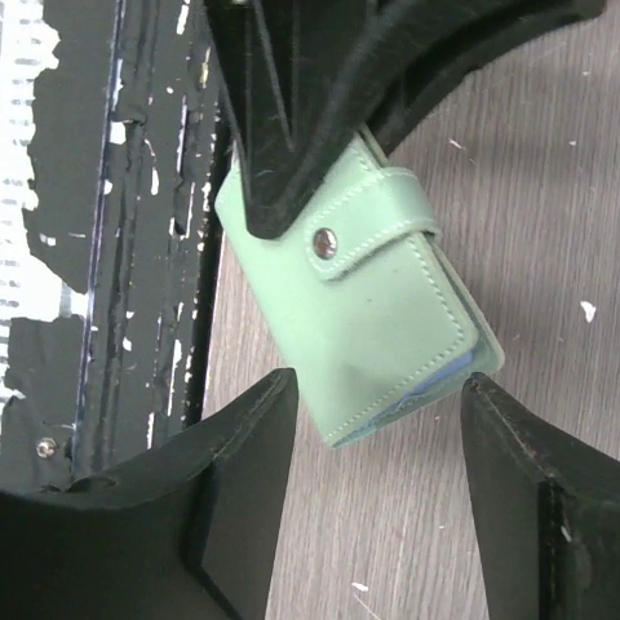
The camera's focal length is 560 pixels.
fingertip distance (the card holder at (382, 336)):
22 mm.
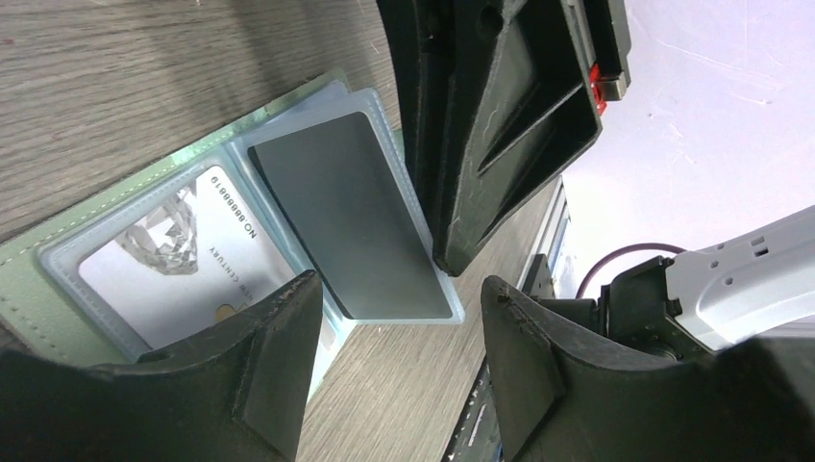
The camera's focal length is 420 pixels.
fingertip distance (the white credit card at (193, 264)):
68 mm.
